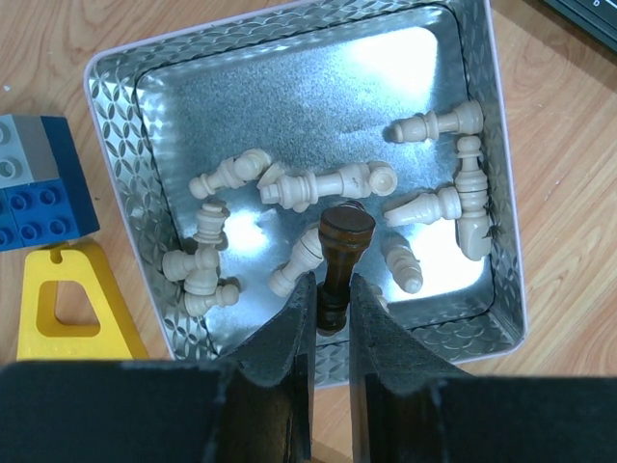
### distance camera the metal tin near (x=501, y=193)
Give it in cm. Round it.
19 centimeters

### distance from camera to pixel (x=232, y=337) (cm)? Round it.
25 centimeters

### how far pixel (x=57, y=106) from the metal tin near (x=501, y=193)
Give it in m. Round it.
0.24 meters

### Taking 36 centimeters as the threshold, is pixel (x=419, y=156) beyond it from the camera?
No

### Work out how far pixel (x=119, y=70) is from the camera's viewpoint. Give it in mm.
200 millimeters

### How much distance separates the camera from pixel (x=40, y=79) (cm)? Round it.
23 centimeters

